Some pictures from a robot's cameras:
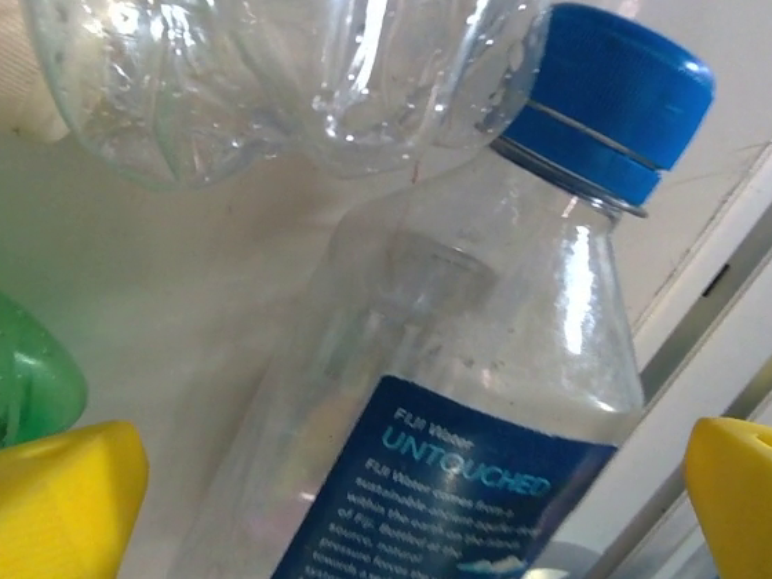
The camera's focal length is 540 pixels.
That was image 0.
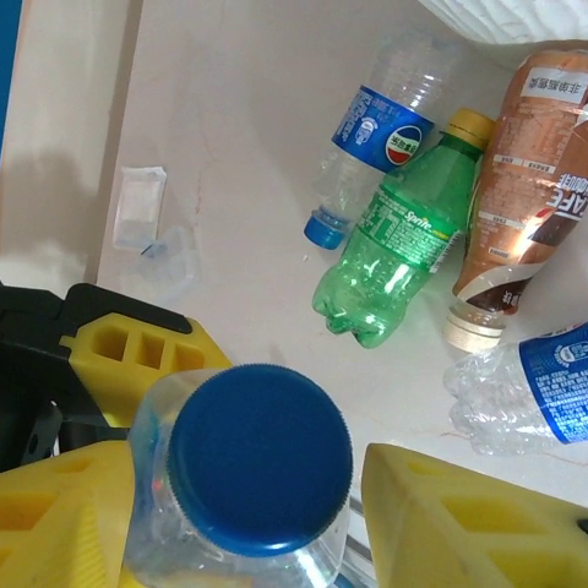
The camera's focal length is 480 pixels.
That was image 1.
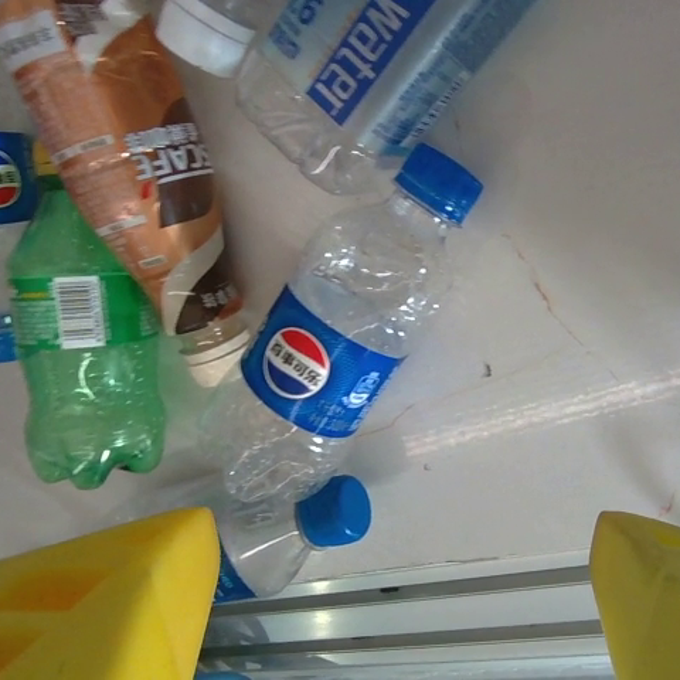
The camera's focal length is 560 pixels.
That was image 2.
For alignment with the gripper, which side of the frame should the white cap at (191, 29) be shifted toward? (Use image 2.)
Right.

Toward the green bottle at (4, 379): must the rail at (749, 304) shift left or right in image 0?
Left.

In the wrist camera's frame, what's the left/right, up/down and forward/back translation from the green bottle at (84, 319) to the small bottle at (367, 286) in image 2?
12.6 centimetres to the right, 1.0 centimetres up, 4.2 centimetres back.

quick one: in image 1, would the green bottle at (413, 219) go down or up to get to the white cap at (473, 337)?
Down.

